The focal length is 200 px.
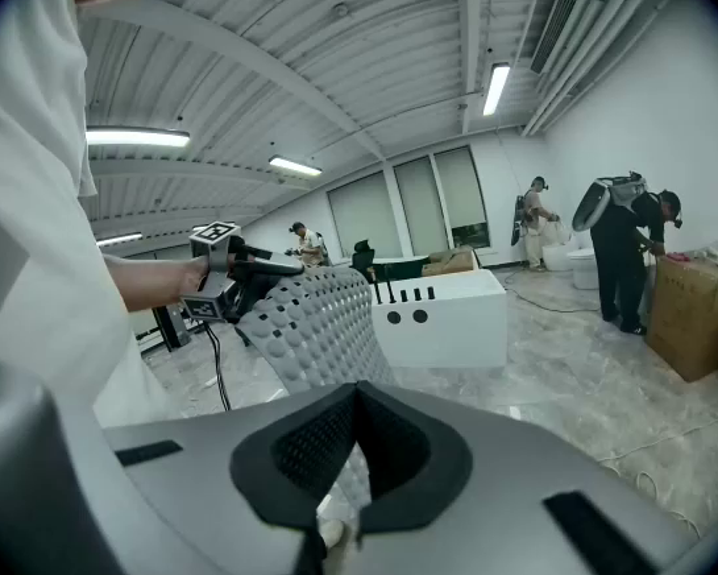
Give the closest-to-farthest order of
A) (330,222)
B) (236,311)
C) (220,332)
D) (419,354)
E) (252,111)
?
(236,311) → (419,354) → (252,111) → (220,332) → (330,222)

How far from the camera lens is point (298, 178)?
4.054 m

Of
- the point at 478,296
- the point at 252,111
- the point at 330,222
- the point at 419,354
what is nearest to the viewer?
the point at 478,296

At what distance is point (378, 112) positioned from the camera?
2.379 metres

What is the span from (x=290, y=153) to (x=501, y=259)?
4398mm

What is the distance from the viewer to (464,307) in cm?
123.2

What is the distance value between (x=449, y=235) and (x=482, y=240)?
688mm

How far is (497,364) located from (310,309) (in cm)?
151.3

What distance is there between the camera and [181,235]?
439.2cm

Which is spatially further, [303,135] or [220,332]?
[220,332]

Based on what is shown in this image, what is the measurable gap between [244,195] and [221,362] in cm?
365.7

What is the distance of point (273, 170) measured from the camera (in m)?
3.321

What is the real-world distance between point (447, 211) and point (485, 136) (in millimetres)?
1724

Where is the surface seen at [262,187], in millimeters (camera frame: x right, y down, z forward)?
(-2143, -2232, 3934)

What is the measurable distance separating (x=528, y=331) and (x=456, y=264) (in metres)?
1.334

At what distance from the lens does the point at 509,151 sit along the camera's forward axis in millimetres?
2843

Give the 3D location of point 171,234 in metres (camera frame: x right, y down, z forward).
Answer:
(-5.124, -1.470, 4.161)

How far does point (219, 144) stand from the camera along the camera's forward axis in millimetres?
1995

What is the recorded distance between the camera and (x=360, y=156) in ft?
12.396

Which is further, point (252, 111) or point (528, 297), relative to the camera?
point (528, 297)

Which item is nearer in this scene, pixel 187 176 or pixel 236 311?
pixel 236 311

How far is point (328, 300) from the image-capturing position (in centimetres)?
31.3

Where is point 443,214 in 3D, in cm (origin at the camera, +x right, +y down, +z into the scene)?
(173.0, -149.6, 379.5)
